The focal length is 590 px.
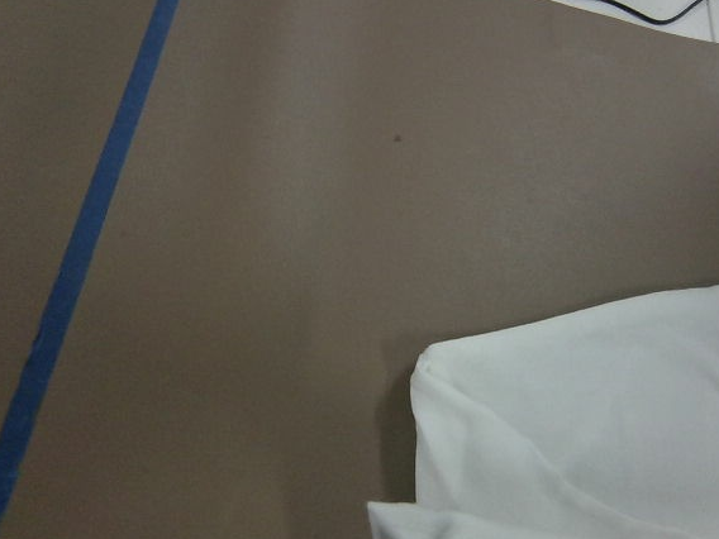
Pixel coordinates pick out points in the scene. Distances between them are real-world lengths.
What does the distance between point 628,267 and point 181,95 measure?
0.730 feet

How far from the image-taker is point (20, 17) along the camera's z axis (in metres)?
0.268

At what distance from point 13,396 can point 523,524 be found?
191 millimetres

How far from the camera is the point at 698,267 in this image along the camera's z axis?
0.285m

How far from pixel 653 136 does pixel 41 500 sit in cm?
32.4

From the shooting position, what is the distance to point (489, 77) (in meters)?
0.306

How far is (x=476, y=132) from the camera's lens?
0.291m

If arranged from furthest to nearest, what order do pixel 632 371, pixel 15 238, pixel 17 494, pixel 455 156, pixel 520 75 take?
1. pixel 520 75
2. pixel 455 156
3. pixel 632 371
4. pixel 15 238
5. pixel 17 494

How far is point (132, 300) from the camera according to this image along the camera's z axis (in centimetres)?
22.9

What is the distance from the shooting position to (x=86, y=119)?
0.837 ft

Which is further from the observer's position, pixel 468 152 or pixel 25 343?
pixel 468 152

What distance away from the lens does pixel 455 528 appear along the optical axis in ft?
0.665

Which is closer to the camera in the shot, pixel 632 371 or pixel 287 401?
pixel 287 401

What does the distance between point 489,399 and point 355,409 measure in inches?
2.20

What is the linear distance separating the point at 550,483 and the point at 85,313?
19.0cm

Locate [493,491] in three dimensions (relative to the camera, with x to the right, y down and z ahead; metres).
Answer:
(0.051, 0.084, 0.222)

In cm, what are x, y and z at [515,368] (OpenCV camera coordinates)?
(6.6, 4.2, 24.7)

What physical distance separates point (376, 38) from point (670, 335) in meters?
0.203

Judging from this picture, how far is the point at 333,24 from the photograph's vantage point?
300 mm

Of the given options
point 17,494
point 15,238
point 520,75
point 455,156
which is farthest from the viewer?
point 520,75

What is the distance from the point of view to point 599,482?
0.235 meters

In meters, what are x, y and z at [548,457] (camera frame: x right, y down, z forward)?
(0.076, 0.076, 0.235)
